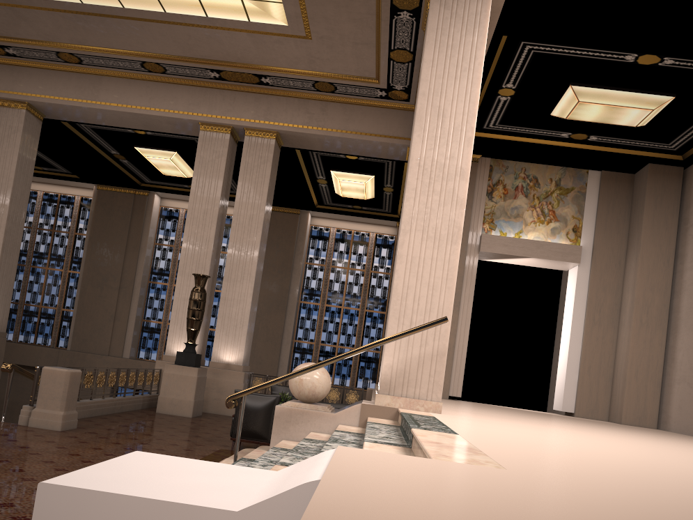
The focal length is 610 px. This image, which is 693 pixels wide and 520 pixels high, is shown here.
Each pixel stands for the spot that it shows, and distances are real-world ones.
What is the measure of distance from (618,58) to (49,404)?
958 cm

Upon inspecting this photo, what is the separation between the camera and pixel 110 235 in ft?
68.5

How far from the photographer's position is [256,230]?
1376 cm

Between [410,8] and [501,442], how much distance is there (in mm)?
8288

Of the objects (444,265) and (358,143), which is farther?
(358,143)

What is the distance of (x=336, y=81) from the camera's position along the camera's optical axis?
13.3 m

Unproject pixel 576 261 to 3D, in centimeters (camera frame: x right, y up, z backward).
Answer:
(493, -4, -1321)

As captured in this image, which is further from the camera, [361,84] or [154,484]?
[361,84]

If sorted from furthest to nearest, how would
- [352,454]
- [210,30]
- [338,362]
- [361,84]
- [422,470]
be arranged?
1. [338,362]
2. [361,84]
3. [210,30]
4. [352,454]
5. [422,470]

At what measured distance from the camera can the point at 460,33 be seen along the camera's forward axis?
7410mm

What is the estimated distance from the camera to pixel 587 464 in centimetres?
334

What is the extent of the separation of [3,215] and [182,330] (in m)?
4.90

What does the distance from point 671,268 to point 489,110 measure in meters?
4.93

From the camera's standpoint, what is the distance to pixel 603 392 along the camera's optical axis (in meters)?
12.8

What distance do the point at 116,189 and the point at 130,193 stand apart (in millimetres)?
499

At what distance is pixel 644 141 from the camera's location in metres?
12.3

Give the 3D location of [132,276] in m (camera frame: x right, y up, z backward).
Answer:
(-7.16, -0.56, -20.65)

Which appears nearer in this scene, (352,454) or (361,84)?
(352,454)

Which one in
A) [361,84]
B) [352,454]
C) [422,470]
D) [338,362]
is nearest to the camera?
[422,470]

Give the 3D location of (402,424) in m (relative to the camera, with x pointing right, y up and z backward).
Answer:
(0.53, -1.55, -5.67)

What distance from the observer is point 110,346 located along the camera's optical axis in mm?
20251

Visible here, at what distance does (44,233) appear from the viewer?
21.7 m

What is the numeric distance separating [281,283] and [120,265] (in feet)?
17.9
